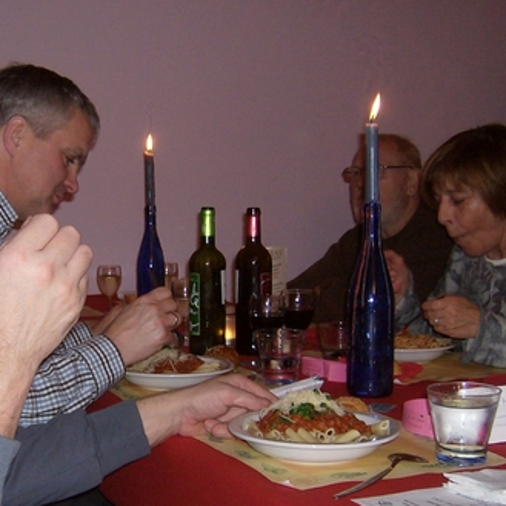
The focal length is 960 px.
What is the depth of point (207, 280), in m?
1.917
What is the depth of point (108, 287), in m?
2.408
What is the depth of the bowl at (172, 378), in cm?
160.0
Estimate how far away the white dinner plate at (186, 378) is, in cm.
160.0
